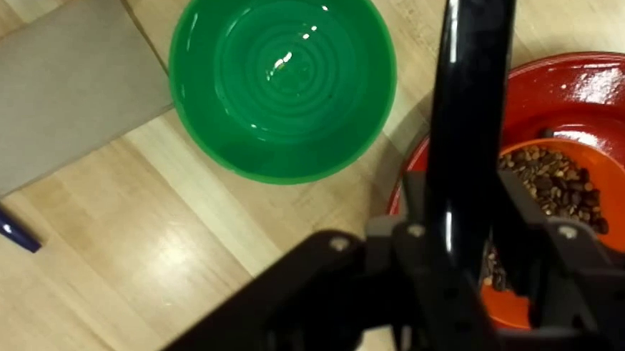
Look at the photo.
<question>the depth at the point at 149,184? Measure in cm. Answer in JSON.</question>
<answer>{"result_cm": 35.3}</answer>
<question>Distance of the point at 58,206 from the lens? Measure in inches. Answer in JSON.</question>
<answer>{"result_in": 14.1}</answer>
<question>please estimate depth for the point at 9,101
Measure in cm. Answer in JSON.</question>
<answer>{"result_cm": 33.9}</answer>
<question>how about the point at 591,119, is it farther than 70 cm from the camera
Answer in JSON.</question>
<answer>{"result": false}</answer>
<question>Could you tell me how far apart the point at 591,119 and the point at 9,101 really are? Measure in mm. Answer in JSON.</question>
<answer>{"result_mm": 365}</answer>
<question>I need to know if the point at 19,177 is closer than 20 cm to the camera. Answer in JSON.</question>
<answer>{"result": false}</answer>
